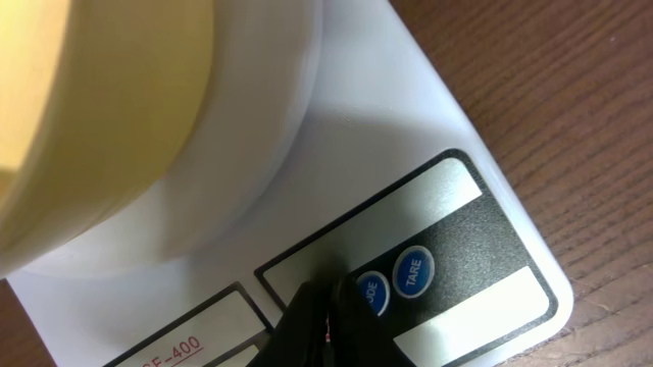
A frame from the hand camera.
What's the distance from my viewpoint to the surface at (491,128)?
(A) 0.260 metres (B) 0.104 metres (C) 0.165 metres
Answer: (B) 0.104 metres
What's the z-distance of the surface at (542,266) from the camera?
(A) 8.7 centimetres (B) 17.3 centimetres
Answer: (A) 8.7 centimetres
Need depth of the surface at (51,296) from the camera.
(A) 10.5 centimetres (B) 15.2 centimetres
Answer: (A) 10.5 centimetres
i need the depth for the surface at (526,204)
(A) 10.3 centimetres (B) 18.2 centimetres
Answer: (A) 10.3 centimetres
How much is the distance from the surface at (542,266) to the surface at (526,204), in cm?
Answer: 2.3 centimetres
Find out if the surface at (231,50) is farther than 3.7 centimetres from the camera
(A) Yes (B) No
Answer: (A) Yes
